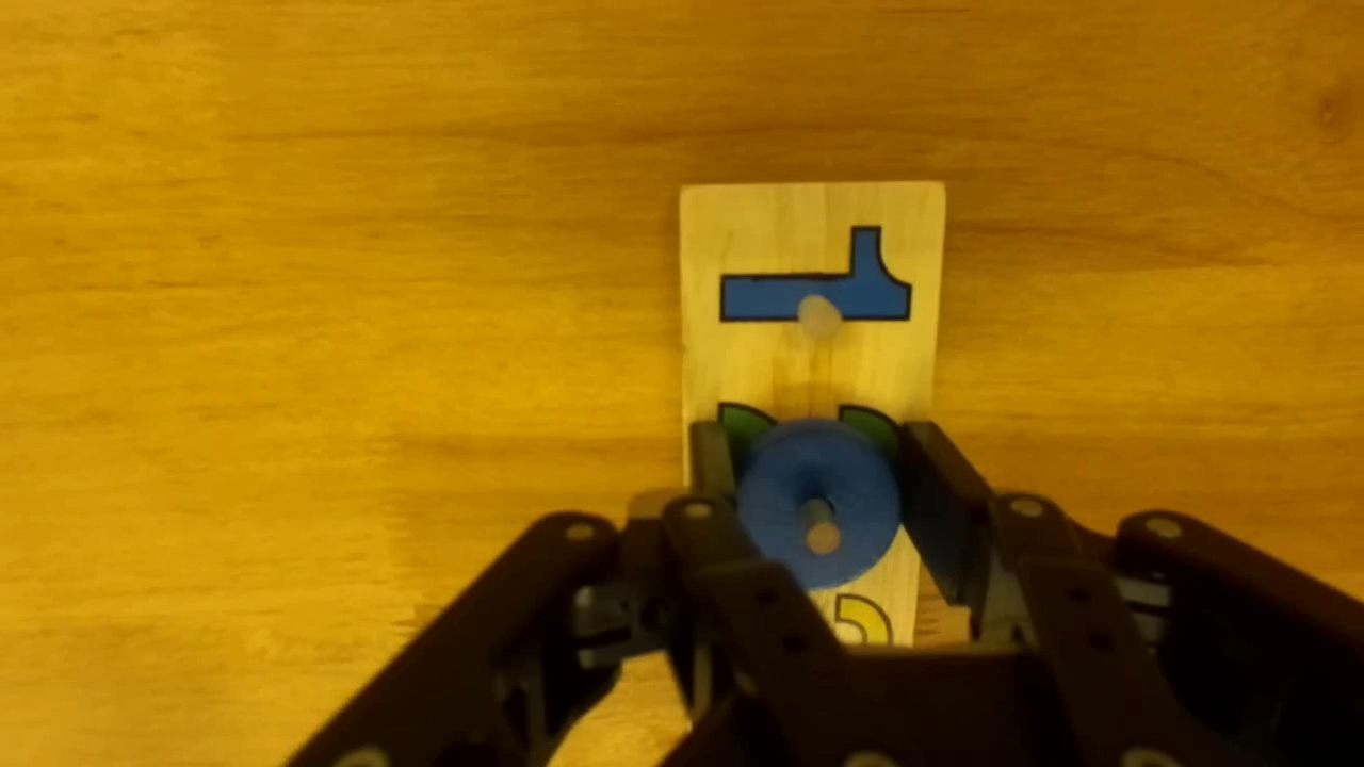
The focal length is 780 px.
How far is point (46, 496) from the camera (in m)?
0.186
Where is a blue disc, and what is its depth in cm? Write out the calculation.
Location: (782, 496)
Edge pixels: (757, 442), (882, 556)
Size in pixels = √((882 − 757)² + (556 − 442)²) = 169 px
Physical size ≈ 3.4 cm
Depth = focal length × physical size ÷ size in pixels = 780 × 3.4 ÷ 169 = 15.7 cm
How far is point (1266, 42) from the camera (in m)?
0.157
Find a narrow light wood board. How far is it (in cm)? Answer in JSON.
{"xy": [746, 369], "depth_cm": 16.5}
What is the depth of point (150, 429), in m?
0.181
